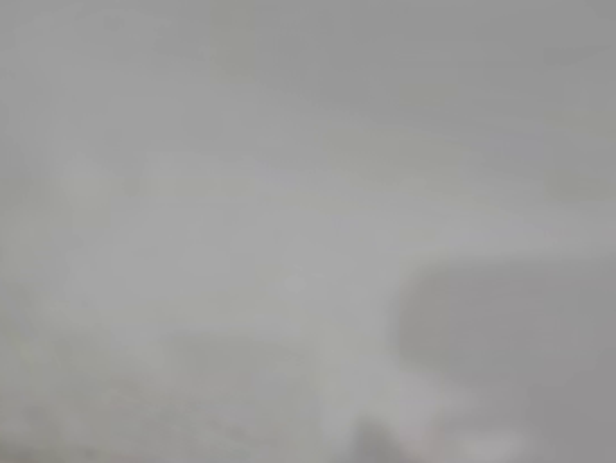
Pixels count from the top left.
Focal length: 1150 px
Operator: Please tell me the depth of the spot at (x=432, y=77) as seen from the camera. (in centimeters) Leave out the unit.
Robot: 28.9
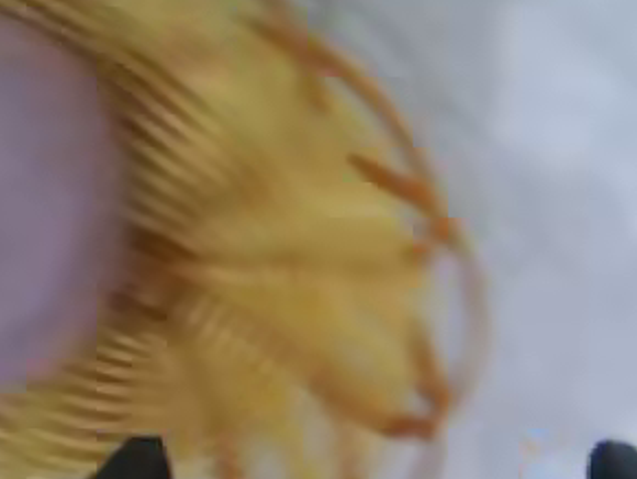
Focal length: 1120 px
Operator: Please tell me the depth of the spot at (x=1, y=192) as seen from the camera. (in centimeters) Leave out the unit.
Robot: 18.7
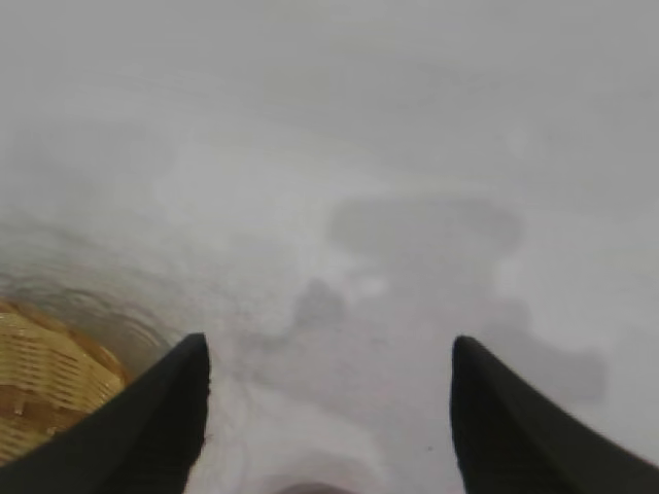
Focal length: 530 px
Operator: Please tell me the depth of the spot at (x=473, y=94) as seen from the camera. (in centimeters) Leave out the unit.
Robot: 27.0
